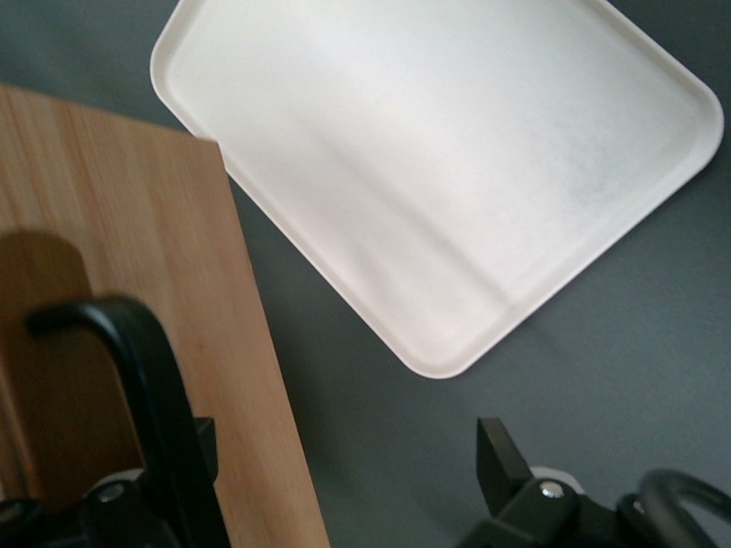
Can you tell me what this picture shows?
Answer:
An empty white tray with rounded corners lies on a dark grey surface next to a piece of light brown wood, with black gripper parts along the bottom edge.
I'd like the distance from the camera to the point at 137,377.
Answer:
4.1in
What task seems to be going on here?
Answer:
Unclear; the gripper isn't visibly holding anything
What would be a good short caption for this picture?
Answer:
White tray beside a wooden board
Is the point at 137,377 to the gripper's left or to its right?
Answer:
left
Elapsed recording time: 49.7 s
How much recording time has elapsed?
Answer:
49.7 s
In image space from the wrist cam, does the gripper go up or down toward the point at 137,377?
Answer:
up
